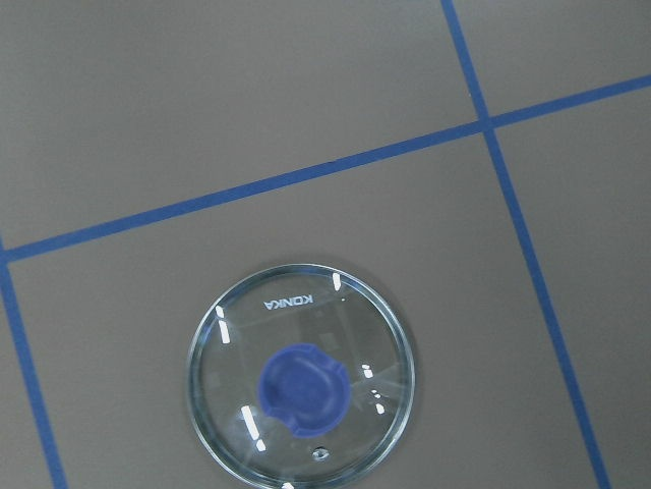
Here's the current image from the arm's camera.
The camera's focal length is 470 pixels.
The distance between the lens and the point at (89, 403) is 0.36 m.
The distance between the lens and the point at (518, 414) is 0.38 m.
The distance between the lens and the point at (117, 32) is 0.38 m.
